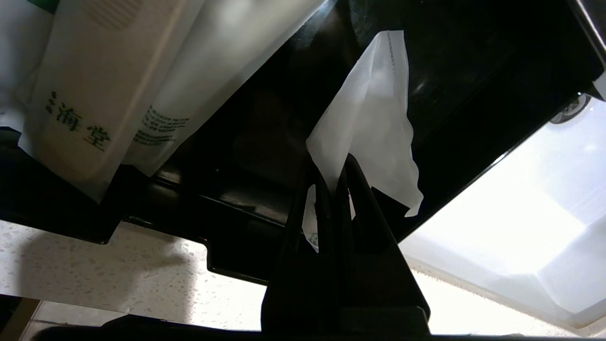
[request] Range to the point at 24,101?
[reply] Roughly 0.12m from the viewpoint.
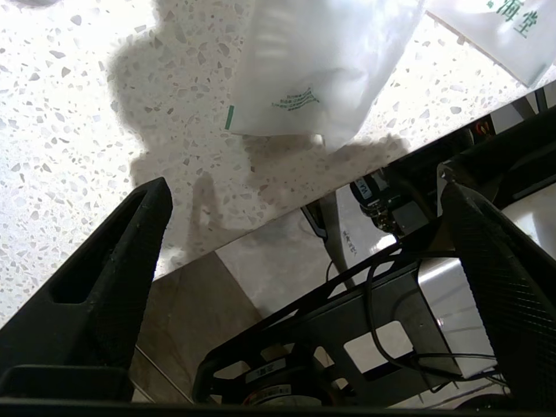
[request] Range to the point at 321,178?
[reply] Roughly 0.19m from the viewpoint.
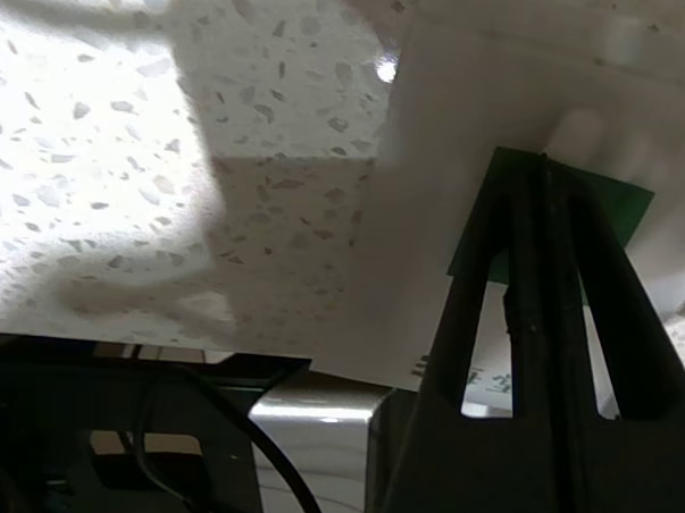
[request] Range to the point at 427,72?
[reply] Roughly 0.11m from the viewpoint.
